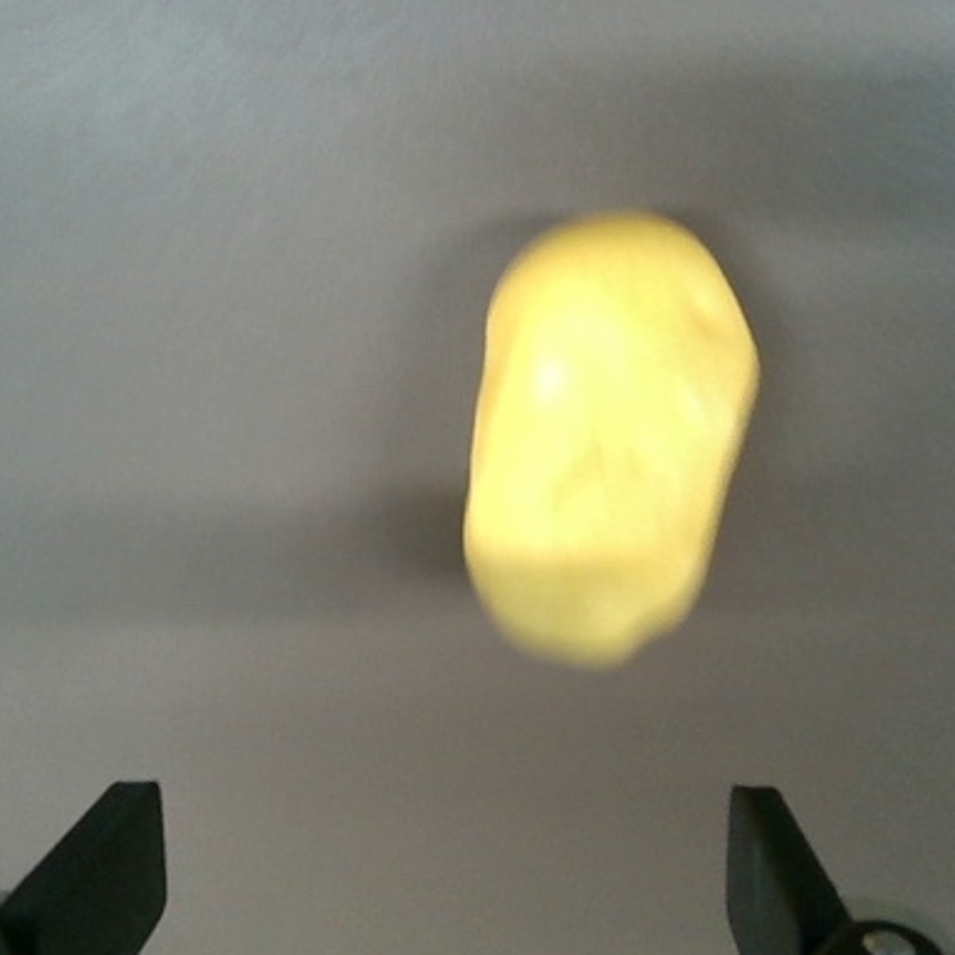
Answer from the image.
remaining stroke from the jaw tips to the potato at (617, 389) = 1.2 in.
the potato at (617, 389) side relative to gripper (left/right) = Right.
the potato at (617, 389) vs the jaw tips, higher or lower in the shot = Higher.
